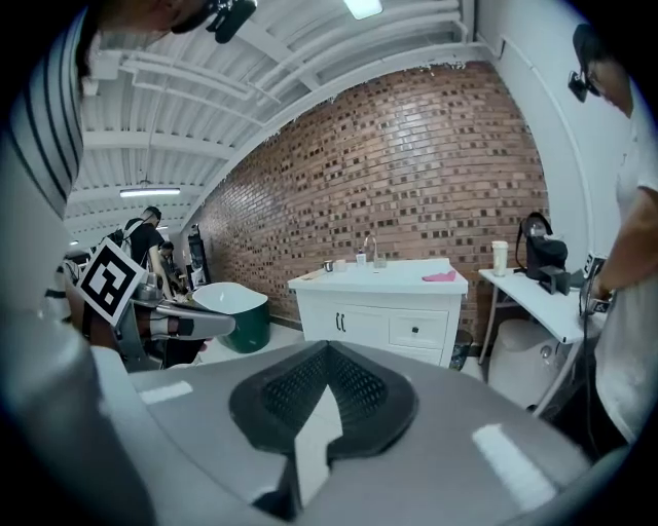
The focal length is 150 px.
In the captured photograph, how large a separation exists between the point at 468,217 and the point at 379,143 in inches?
34.34

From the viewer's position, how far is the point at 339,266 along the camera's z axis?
1.285 meters

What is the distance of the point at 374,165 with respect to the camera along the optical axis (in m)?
1.096

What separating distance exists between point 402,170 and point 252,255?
2034 millimetres

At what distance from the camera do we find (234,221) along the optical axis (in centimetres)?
218.5

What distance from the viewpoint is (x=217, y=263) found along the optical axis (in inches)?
109.08

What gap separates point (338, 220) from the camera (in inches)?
52.55

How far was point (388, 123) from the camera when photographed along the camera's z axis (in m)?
0.964

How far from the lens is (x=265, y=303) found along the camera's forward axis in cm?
156.7

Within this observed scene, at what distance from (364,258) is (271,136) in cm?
188.3

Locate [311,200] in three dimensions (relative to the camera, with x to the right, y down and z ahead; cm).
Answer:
(-18.2, -60.4, 144.0)

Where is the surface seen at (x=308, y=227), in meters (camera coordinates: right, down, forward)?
(-0.206, -0.351, 1.505)

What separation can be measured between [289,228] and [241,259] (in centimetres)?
117.0

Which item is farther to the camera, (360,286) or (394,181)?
(394,181)

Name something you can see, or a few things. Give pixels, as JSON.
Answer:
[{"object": "white ribbed ceiling", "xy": [307, 73]}]

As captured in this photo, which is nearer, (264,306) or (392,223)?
(392,223)

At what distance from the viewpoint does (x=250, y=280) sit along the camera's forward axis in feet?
7.188
